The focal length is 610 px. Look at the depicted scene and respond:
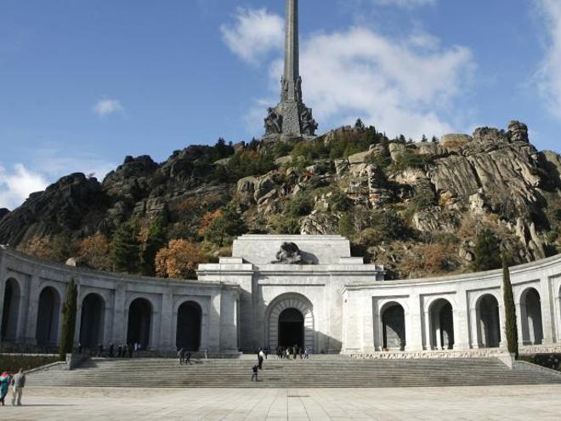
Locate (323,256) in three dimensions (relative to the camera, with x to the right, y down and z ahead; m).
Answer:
(3.76, 4.02, 52.90)

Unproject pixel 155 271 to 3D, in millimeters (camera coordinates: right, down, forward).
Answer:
(-13098, 6405, 63583)

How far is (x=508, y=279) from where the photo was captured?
35118 mm

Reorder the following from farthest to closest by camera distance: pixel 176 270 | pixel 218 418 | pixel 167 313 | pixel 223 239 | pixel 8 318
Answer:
pixel 223 239
pixel 176 270
pixel 167 313
pixel 8 318
pixel 218 418

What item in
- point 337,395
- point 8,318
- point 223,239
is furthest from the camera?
point 223,239

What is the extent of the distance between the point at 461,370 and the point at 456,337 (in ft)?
36.7

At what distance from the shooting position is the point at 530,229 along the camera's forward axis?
72.9m

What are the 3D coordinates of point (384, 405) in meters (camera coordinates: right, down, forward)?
(3.24, 6.06, 18.78)

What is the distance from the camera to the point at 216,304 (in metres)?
46.1

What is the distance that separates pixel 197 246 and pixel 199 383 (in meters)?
42.5

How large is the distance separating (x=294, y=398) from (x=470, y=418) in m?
9.55

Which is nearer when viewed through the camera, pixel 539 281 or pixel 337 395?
pixel 337 395

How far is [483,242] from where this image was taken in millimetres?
57658

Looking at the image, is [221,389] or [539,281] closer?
[221,389]

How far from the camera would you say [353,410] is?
16978mm

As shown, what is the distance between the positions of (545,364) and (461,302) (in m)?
10.7

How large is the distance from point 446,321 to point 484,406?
30.6 m

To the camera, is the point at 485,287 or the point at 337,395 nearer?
the point at 337,395

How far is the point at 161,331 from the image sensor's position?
145ft

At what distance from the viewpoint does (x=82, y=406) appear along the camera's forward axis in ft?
60.3

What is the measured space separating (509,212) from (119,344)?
53.7 meters

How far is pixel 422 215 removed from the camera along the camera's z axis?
76037 millimetres

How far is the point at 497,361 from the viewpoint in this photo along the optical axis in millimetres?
33765
